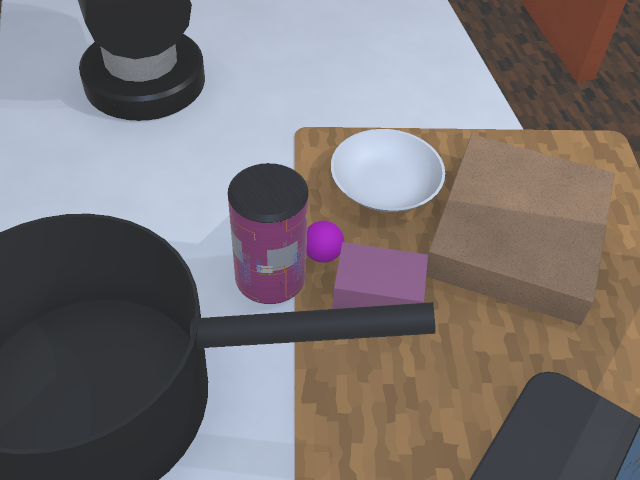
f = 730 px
### distance from camera to the ball near column 324, row 241?
1. 216 mm
2. 673 mm
3. 122 mm
4. 381 mm
2.

### I want to know how far the can near column 269, row 231 is from the spot at column 18, row 0.
1. 385 mm
2. 947 mm
3. 604 mm
3.

### Find the depth of the bowl near column 387, row 170.
1. 779 mm
2. 1133 mm
1.

### The spot at column 504, row 70 is how far from the camera?
1. 4373 mm
2. 2436 mm
3. 1357 mm
2.

### I need to know: is the can near column 269, row 231 over 400 mm from the camera?
1. No
2. Yes
2.

